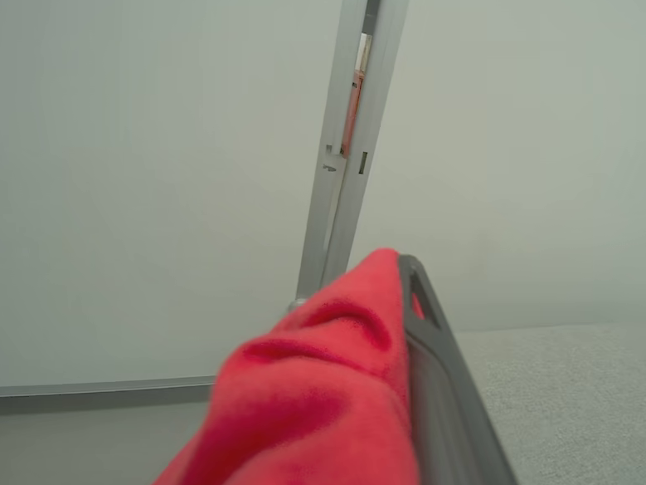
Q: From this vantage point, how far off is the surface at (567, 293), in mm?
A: About 823 millimeters.
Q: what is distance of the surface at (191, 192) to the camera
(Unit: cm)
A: About 58 centimeters.
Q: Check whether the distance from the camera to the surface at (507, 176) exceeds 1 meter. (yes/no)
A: No.
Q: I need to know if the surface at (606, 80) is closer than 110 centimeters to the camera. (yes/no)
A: Yes.
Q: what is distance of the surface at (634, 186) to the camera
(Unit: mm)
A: About 728 millimeters.
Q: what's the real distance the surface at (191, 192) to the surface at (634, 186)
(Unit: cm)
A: About 81 centimeters.
